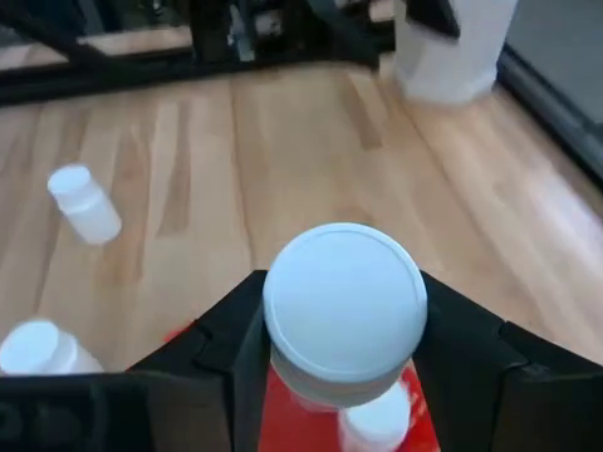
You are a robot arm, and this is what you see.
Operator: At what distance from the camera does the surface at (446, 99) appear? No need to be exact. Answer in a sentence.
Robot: The camera is 50 centimeters from the surface at (446, 99).
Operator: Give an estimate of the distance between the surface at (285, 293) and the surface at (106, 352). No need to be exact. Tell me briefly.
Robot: approx 29 centimeters
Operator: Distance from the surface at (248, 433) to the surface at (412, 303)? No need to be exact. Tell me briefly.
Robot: Close to 4 centimeters.
